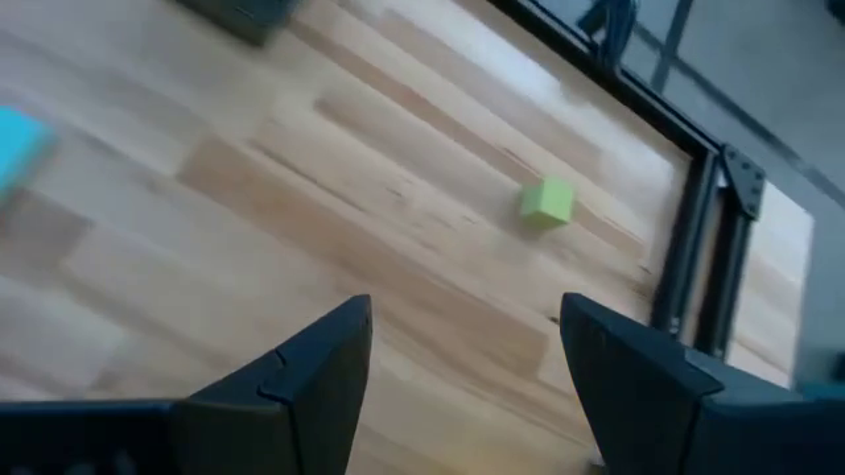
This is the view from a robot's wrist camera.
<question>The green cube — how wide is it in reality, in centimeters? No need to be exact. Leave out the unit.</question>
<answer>4</answer>
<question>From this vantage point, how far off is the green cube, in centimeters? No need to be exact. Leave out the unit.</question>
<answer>33</answer>
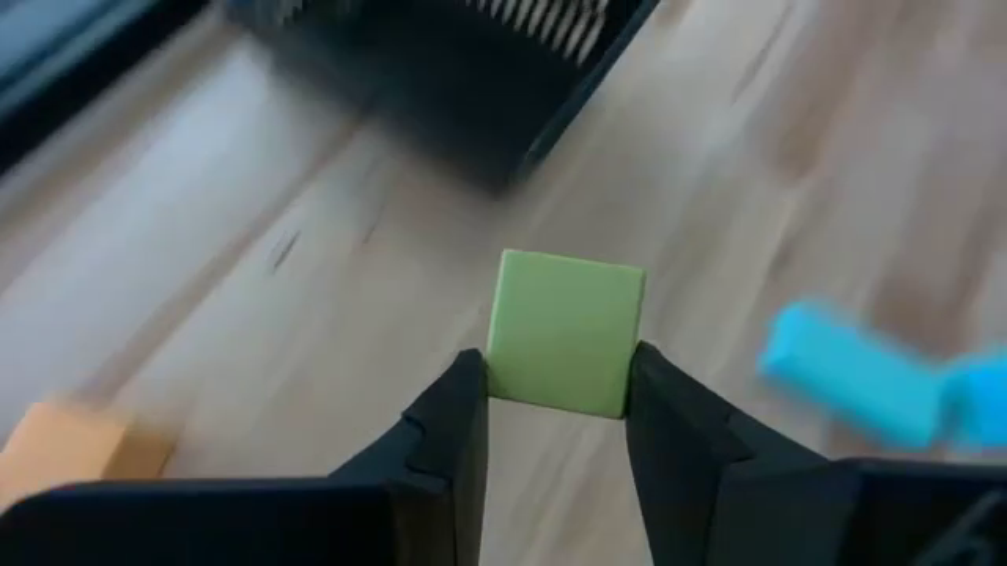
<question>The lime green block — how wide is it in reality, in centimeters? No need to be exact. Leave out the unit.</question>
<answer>3</answer>
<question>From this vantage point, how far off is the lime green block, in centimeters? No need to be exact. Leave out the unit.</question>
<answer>10</answer>
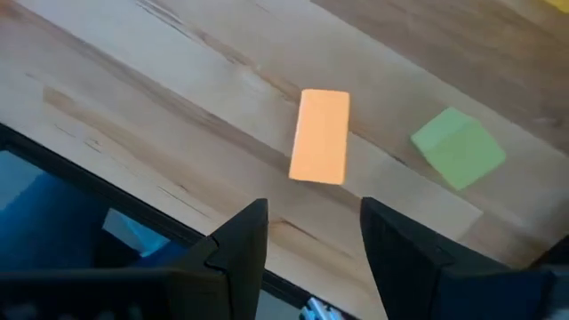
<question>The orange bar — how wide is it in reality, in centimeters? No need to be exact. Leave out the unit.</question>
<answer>3</answer>
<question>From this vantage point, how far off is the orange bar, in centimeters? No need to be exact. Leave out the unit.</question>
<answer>15</answer>
